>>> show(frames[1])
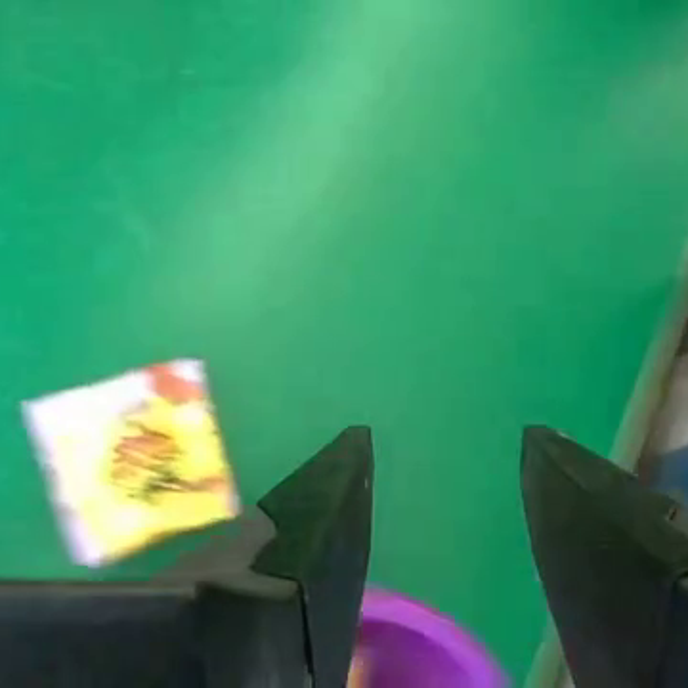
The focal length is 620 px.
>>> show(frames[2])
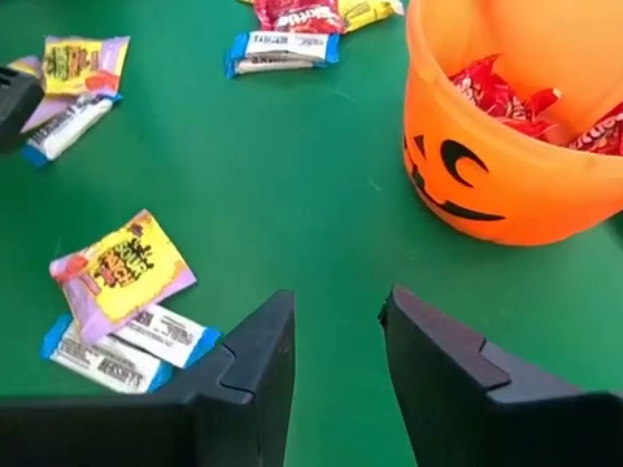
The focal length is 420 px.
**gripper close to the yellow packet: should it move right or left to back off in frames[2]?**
right

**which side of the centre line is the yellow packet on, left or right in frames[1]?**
left

